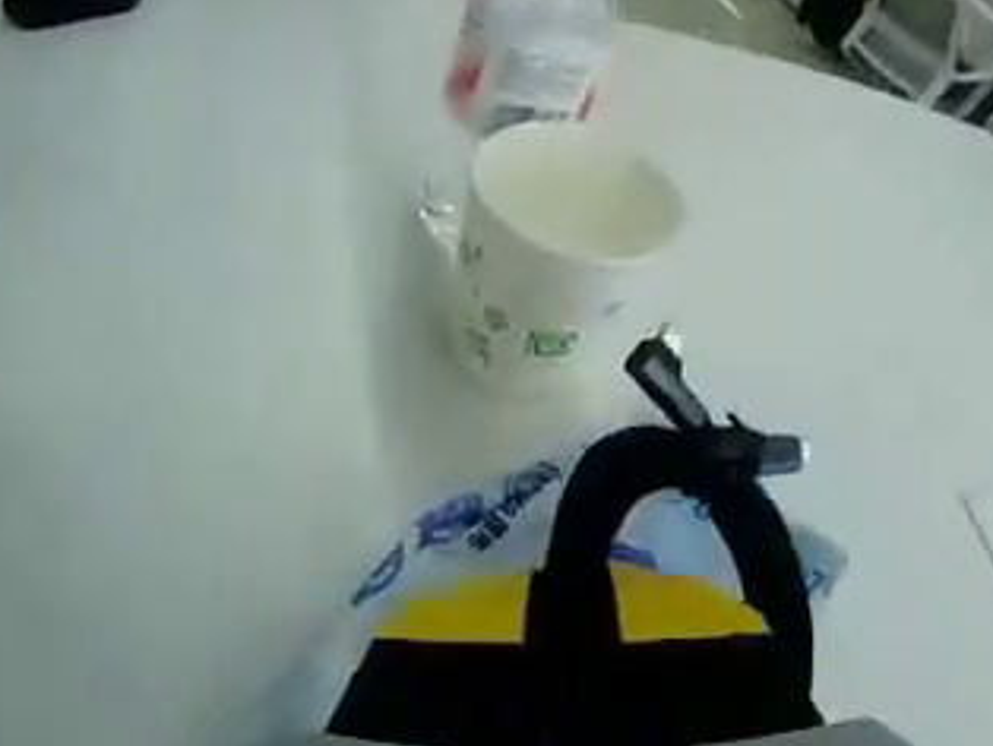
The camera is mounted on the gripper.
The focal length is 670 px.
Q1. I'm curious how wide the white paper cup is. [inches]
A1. 2.5 in

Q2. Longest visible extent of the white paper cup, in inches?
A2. 3.8 in

